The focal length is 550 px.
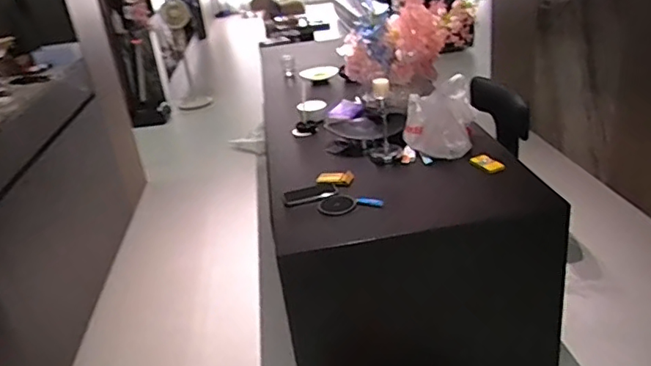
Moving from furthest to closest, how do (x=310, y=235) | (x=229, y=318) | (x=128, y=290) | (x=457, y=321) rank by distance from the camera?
(x=128, y=290)
(x=229, y=318)
(x=457, y=321)
(x=310, y=235)

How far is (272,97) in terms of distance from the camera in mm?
2415

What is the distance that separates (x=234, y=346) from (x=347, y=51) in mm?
1106

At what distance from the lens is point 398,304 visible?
1.649 m

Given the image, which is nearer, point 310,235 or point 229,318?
point 310,235

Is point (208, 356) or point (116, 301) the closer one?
point (208, 356)

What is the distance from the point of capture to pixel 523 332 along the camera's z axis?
5.250 feet

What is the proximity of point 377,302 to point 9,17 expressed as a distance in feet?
6.213

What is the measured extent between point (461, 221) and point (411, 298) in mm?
287

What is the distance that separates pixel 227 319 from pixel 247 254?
39.2 centimetres

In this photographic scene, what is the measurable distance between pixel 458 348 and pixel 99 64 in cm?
202.3

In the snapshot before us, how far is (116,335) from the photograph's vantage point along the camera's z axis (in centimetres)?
208.6

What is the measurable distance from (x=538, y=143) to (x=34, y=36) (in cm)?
240.2

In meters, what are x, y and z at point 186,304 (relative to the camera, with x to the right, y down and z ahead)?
(-0.558, 0.490, 2.237)

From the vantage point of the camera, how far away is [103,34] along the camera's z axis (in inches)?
105.63

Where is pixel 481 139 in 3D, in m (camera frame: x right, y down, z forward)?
(0.483, -0.134, 1.671)

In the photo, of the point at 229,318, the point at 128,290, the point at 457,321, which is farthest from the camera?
the point at 128,290

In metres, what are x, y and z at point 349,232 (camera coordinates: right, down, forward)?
(0.066, 0.135, 1.484)

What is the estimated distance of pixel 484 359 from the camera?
5.340 ft

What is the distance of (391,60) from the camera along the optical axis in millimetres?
1760

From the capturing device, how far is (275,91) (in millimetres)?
2427

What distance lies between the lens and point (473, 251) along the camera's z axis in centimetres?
157.3

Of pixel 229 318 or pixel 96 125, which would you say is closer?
pixel 229 318
